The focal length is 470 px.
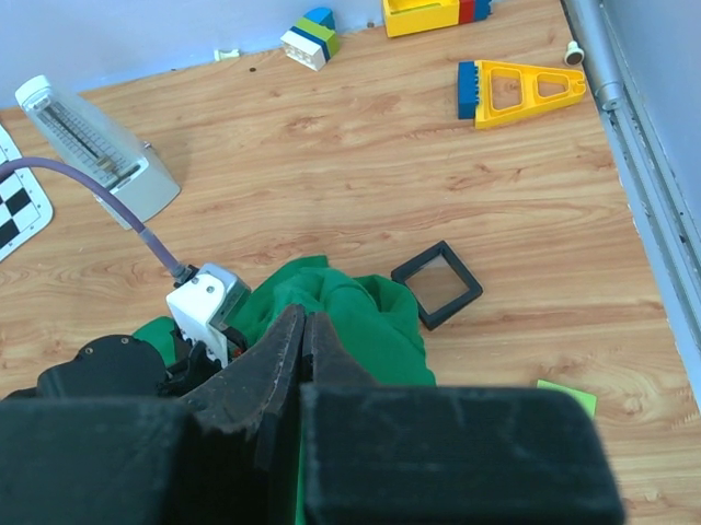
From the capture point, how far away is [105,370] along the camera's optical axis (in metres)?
0.276

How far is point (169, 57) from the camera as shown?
2.348ft

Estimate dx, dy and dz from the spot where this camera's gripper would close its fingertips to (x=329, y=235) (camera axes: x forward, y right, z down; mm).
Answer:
(415, -12, -49)

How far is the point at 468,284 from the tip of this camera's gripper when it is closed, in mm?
378

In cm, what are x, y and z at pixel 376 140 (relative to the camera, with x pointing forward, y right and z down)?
(60.3, 3.2, -15.6)

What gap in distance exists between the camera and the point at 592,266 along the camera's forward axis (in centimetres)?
49.9

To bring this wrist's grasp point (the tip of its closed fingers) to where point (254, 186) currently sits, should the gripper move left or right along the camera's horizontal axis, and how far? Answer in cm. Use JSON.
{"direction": "left", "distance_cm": 11.1}

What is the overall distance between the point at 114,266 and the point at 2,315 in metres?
0.171

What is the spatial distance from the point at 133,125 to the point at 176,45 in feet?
0.459

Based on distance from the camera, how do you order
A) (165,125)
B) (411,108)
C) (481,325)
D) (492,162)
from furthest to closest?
(165,125)
(411,108)
(492,162)
(481,325)

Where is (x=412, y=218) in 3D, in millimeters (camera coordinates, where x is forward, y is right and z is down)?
(554, 71, -52)

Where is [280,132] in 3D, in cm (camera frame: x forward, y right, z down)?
(63.6, -9.5, -17.7)

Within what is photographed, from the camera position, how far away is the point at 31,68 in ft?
2.311

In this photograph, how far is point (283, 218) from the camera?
58.4 centimetres

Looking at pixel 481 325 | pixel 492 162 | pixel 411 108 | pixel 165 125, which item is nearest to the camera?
pixel 481 325

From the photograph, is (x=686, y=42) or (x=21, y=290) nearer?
(x=686, y=42)

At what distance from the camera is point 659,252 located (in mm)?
508

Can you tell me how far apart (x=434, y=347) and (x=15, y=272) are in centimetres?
57.4

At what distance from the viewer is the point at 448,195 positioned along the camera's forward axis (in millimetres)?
558

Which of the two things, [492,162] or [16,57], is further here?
[16,57]

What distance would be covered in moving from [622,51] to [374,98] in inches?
12.37

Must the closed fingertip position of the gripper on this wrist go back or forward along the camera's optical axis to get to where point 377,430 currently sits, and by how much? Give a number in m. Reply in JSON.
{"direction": "back", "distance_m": 0.116}

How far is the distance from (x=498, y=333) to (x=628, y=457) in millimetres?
152

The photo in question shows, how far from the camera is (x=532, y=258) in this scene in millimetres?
512

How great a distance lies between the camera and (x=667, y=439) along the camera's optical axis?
1.414ft

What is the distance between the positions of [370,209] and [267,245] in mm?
133

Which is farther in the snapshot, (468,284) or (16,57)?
(16,57)
